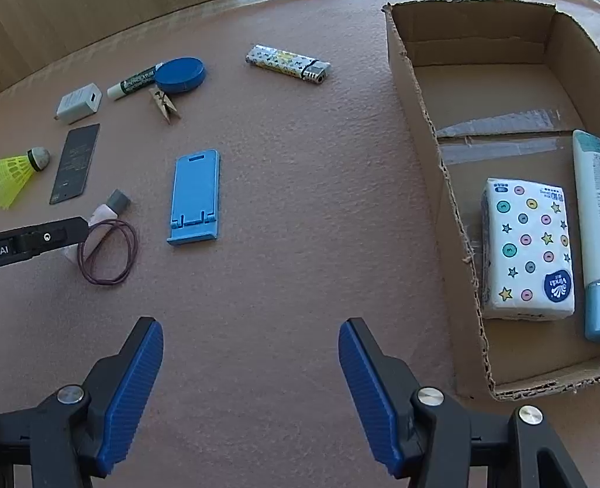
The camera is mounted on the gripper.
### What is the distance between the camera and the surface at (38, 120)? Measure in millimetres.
Close to 376 millimetres.

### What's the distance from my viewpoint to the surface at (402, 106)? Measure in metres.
It's roughly 0.262 metres from the lens.

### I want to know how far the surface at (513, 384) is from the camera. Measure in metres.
0.170 metres from the camera.

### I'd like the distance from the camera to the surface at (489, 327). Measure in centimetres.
It's roughly 18.8 centimetres from the lens.

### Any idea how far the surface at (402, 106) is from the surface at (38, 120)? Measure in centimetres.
45.2 centimetres

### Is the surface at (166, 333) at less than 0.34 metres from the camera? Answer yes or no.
yes

